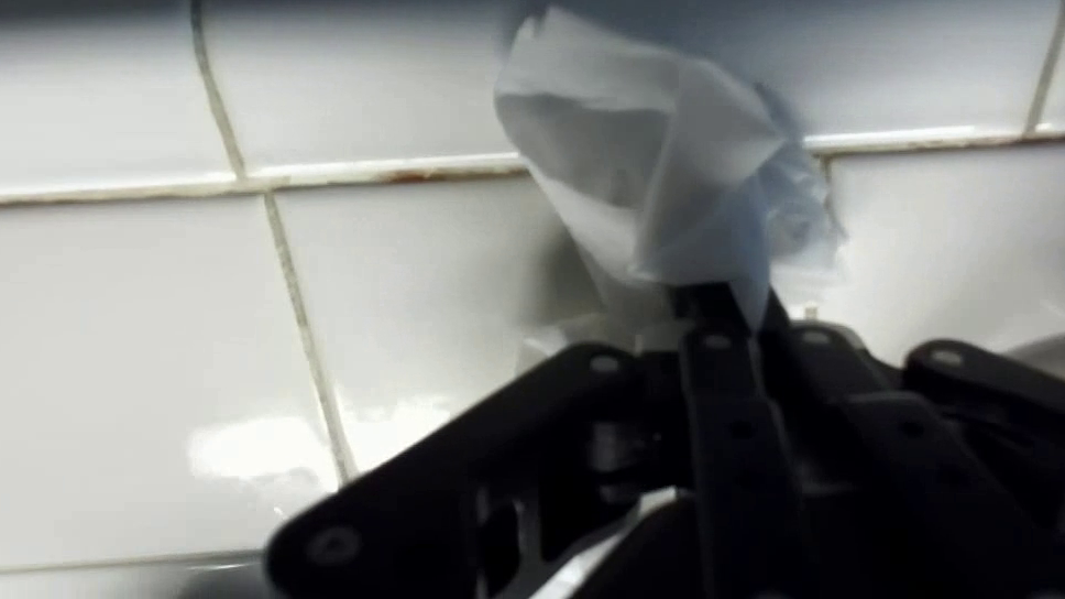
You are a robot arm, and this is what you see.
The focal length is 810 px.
The direct distance between the crumpled white wad near (640,170) and the tiled counter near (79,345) works out to 12.9 cm.
The true width of the crumpled white wad is 4.6 cm.
The longest side of the crumpled white wad is approximately 7.0 cm.
The tiled counter has a depth from the camera of 17.6 cm.
Along the camera's viewing axis, the crumpled white wad is 14.7 cm out.
